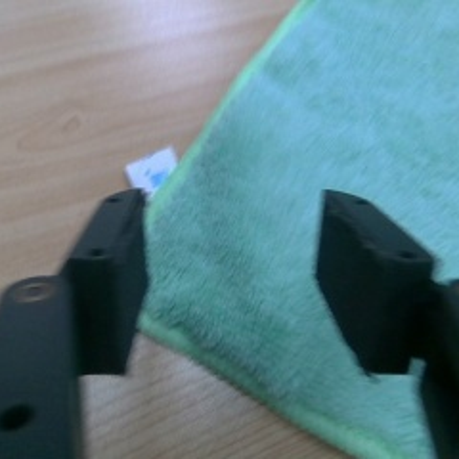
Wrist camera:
A ruler laid along the small white tag @ (x=152, y=171) would read about 21 mm.
